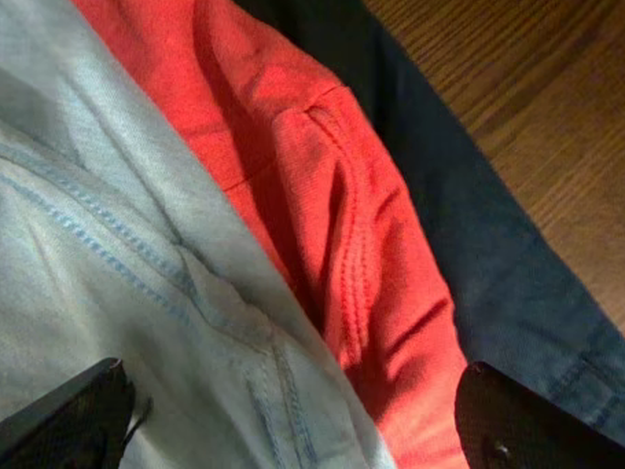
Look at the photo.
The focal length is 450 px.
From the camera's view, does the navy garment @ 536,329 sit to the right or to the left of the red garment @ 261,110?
right

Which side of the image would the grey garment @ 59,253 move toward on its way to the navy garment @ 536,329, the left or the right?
right

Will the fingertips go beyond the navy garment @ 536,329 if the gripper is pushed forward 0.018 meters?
no

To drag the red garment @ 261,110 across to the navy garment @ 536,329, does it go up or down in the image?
down

